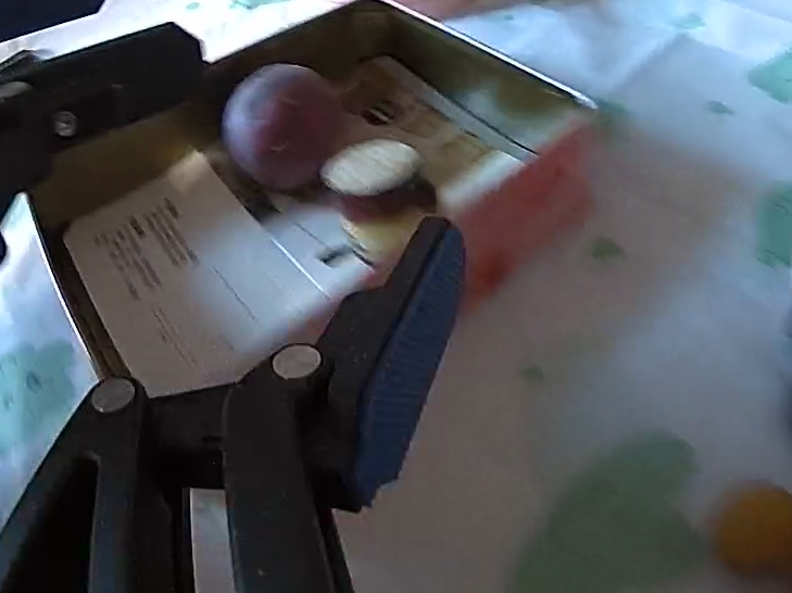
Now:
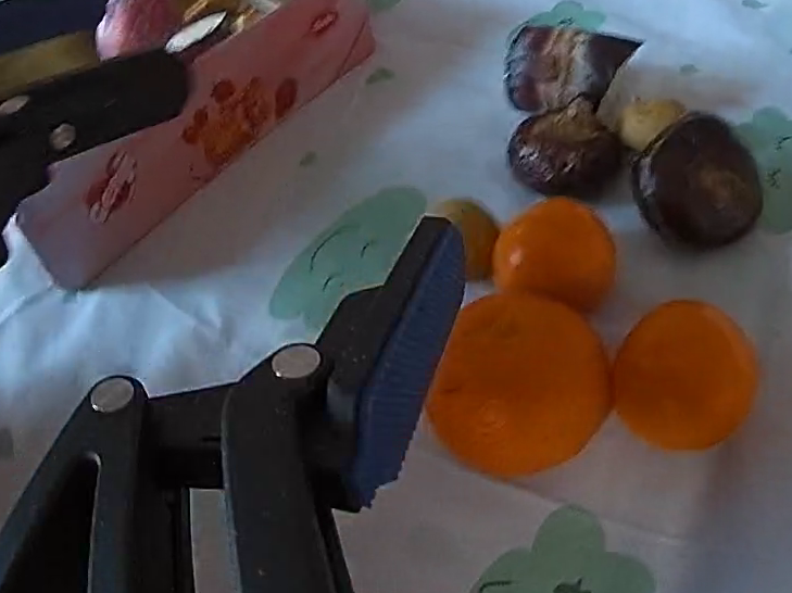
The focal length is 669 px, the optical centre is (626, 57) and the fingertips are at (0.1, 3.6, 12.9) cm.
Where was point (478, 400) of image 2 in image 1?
out of view
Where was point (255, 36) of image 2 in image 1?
[479, 207]
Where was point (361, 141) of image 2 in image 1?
[595, 351]
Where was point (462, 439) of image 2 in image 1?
out of view
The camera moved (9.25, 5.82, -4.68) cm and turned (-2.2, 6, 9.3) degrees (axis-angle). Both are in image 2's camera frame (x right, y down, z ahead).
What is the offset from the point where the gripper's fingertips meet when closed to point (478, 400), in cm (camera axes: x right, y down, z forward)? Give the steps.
Match in image 1: out of view, so can't triangulate
Depth ≈ 13.1 cm
Right of the camera ≈ -3.3 cm
Down from the camera ≈ 7.6 cm
Offset = (right, down, depth) - fingertips = (-3.3, 7.6, 13.1) - (0.1, 3.6, 12.9) = (-3.4, 4.0, 0.2) cm
Would closing now pinch that exact spot? no
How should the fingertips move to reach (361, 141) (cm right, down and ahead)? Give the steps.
Match in image 1: (595, 351)
Lens distortion: too large to triangulate
Depth ≈ 25.6 cm
Right of the camera ≈ -10.8 cm
Down from the camera ≈ 3.4 cm
Offset = (right, down, depth) - fingertips = (-10.8, 3.4, 25.6) - (0.1, 3.6, 12.9) = (-10.9, -0.2, 12.7) cm
Would closing now pinch that exact spot? no
